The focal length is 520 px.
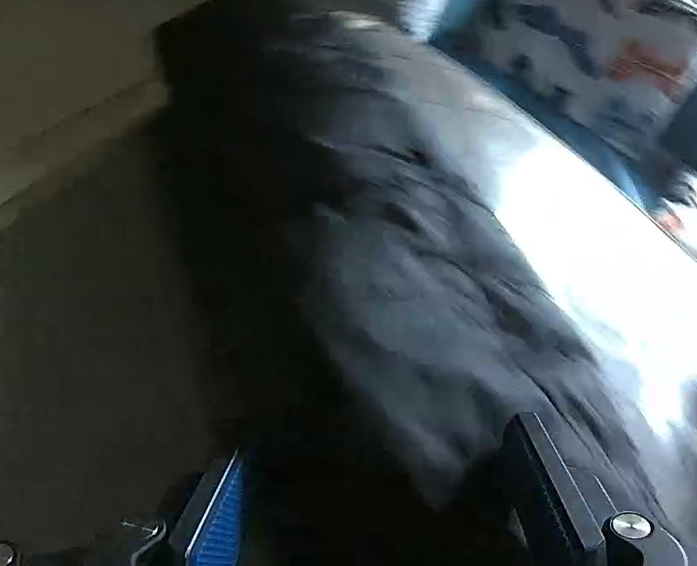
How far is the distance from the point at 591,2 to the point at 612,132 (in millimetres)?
325

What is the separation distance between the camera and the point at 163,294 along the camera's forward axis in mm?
193

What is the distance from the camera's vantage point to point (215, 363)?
178 millimetres

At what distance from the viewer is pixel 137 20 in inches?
50.33

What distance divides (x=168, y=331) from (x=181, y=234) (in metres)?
0.05

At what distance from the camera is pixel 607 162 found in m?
1.08

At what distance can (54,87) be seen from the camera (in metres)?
1.14

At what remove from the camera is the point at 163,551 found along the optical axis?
0.08 metres

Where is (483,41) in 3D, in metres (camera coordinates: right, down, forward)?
(0.317, -0.585, 1.129)

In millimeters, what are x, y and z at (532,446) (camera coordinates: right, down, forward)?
(39, 35, 103)

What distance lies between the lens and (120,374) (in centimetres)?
16.8

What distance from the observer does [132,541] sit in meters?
0.08

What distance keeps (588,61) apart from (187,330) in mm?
1181

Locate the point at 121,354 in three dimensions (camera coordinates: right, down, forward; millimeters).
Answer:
(-82, 26, 174)

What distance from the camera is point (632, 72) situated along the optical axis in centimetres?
100.4

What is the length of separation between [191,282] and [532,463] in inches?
5.72
